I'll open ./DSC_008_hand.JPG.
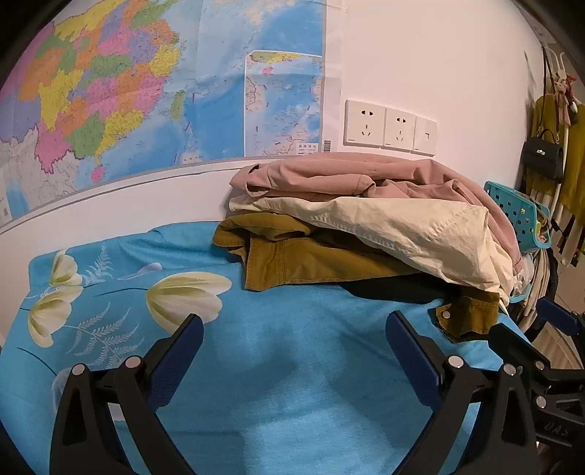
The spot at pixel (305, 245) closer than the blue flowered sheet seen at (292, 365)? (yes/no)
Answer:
No
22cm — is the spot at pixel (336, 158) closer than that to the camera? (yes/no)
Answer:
No
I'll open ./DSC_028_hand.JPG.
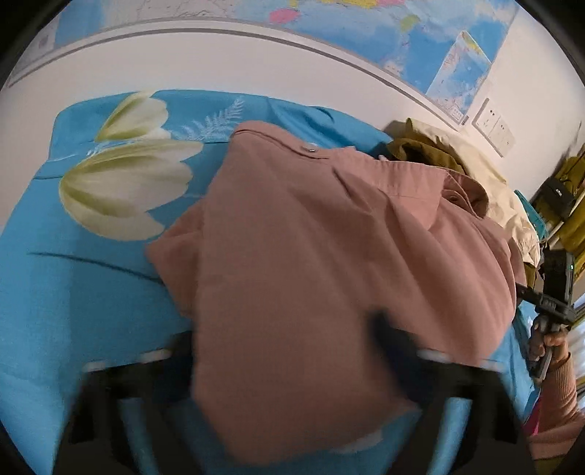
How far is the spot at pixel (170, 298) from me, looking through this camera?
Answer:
Looking through the camera, the spot at pixel (170, 298) is about 11.7cm away.
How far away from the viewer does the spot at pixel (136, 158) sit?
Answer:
Relative to the camera, the spot at pixel (136, 158) sits at a depth of 17.5cm.
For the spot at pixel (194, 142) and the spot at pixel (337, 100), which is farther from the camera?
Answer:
Comparing how far the spot at pixel (194, 142) and the spot at pixel (337, 100) are from the camera, the farther is the spot at pixel (337, 100).
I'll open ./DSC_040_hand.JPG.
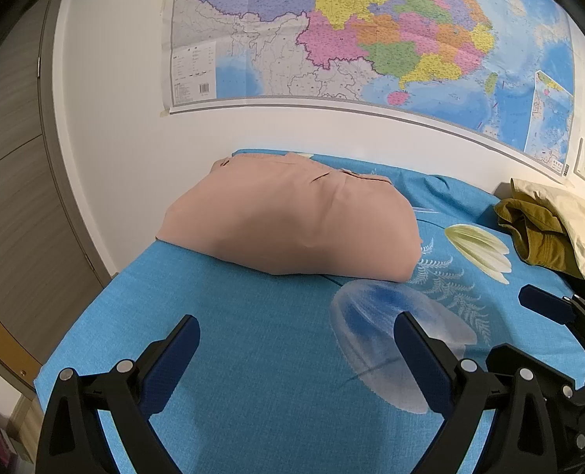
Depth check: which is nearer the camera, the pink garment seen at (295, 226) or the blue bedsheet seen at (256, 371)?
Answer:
In the depth comparison of the pink garment seen at (295, 226) and the blue bedsheet seen at (256, 371), the closer one is the blue bedsheet.
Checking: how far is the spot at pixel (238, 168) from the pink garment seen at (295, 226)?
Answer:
The vector from the spot at pixel (238, 168) to the pink garment seen at (295, 226) has a length of 21.0cm.
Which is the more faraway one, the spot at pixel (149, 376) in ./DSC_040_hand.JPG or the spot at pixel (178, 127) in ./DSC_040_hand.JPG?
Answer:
Of the pair the spot at pixel (149, 376) in ./DSC_040_hand.JPG and the spot at pixel (178, 127) in ./DSC_040_hand.JPG, the one farther out is the spot at pixel (178, 127) in ./DSC_040_hand.JPG.
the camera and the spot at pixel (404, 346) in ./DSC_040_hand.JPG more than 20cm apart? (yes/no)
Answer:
No
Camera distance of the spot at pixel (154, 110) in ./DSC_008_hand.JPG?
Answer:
The z-distance from the camera to the spot at pixel (154, 110) in ./DSC_008_hand.JPG is 25.5cm.
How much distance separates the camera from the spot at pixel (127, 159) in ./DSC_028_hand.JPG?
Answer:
From the lens, the spot at pixel (127, 159) in ./DSC_028_hand.JPG is about 17.1cm away.
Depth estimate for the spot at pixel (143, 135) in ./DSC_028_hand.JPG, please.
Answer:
The spot at pixel (143, 135) in ./DSC_028_hand.JPG appears at a camera distance of 22.6cm.
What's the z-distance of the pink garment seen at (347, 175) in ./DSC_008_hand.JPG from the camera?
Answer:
The depth of the pink garment seen at (347, 175) in ./DSC_008_hand.JPG is 26.7cm.
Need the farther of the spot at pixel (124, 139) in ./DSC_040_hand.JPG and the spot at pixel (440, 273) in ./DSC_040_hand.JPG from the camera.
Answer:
Of the spot at pixel (124, 139) in ./DSC_040_hand.JPG and the spot at pixel (440, 273) in ./DSC_040_hand.JPG, the one sitting further away is the spot at pixel (124, 139) in ./DSC_040_hand.JPG.
